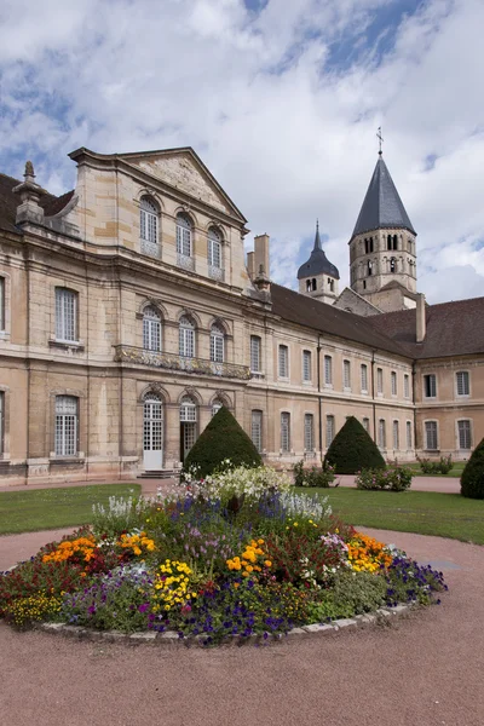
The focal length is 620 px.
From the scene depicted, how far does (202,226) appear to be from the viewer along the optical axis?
82.9ft

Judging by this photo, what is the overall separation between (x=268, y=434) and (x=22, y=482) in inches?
519

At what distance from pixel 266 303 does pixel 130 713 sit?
84.8 ft

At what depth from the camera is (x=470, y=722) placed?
3545 mm

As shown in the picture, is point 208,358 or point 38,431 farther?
point 208,358

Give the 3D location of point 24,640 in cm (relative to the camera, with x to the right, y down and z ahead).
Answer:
(-171, 218, 489)

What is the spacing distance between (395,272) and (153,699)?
67.8m

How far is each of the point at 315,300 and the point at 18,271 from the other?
24.5 metres

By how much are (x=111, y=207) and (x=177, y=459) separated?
9.20 metres

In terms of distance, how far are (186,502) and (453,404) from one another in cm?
3680

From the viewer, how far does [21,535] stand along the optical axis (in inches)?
379

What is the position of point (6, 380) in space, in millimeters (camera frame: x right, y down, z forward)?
(-6891, 514, 18203)

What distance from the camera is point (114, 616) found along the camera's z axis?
5004 millimetres

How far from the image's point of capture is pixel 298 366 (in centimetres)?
3175

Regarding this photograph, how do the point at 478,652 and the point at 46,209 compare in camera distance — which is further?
the point at 46,209

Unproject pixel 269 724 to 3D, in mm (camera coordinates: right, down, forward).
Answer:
(154, 2048, 3525)

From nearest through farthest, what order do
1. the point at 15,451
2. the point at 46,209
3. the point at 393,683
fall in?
the point at 393,683 < the point at 15,451 < the point at 46,209

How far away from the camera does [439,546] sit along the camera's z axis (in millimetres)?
8867

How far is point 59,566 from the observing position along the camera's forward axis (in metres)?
5.80

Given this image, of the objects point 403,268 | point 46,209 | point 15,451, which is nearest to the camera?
point 15,451

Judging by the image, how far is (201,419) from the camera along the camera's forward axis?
24125mm

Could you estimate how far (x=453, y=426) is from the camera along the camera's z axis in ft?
135

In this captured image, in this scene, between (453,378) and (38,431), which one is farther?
(453,378)
